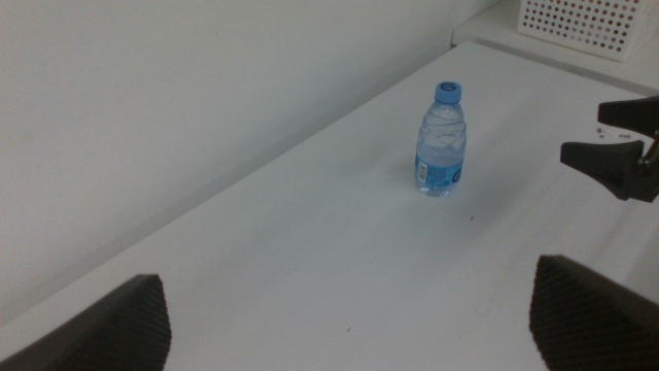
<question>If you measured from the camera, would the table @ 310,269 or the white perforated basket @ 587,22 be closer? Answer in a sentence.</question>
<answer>The table is closest.</answer>
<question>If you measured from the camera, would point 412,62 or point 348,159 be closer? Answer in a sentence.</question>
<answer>Point 348,159 is closest.</answer>
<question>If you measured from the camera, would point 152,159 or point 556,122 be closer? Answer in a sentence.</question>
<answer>Point 152,159 is closest.</answer>
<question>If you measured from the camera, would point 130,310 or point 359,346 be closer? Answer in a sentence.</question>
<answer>Point 130,310 is closest.</answer>
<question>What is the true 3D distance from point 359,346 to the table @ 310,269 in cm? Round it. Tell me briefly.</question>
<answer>12 centimetres or so.</answer>
